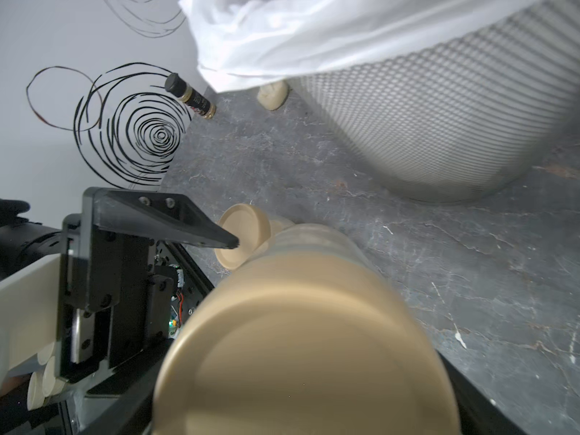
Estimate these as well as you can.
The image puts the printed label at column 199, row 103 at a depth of 56.7 cm.
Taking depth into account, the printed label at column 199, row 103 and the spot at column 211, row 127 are 5.3 cm apart.
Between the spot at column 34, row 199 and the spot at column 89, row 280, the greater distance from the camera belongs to the spot at column 34, row 199.
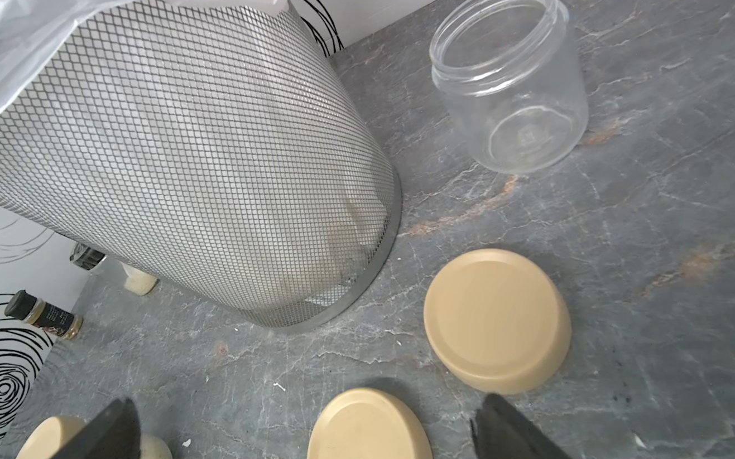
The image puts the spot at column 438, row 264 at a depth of 30.9 cm.
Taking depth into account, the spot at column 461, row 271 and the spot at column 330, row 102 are 14.4 cm apart.
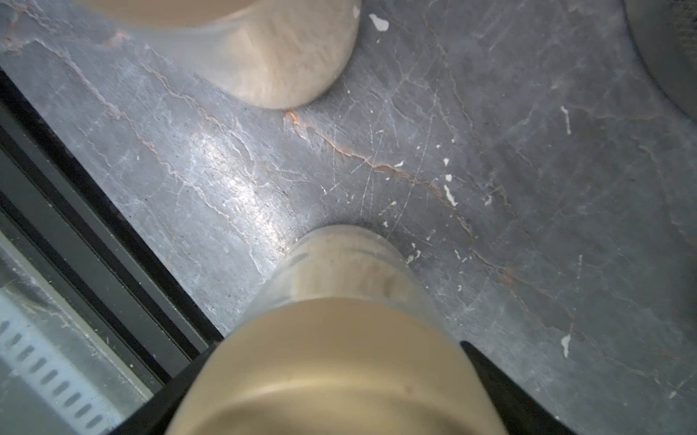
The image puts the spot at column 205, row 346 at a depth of 16.9 cm.
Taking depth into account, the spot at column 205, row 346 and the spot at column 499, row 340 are 20.1 cm apart.
